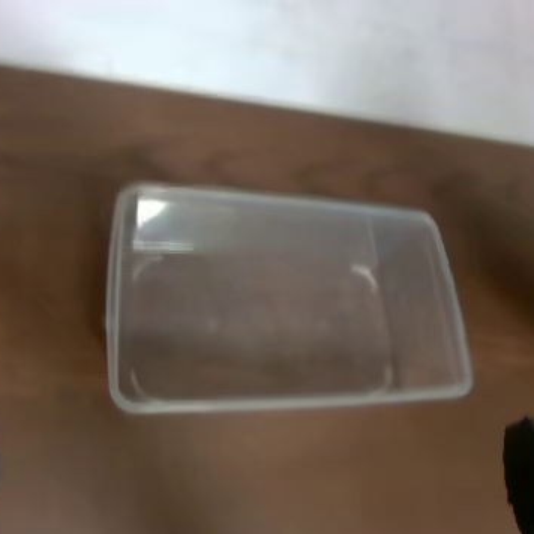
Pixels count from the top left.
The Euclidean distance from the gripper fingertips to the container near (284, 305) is 43 centimetres.
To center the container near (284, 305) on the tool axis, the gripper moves 2 centimetres to the right and 19 centimetres down.
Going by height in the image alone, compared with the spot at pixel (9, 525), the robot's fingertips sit higher.
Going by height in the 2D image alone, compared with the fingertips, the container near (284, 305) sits higher.
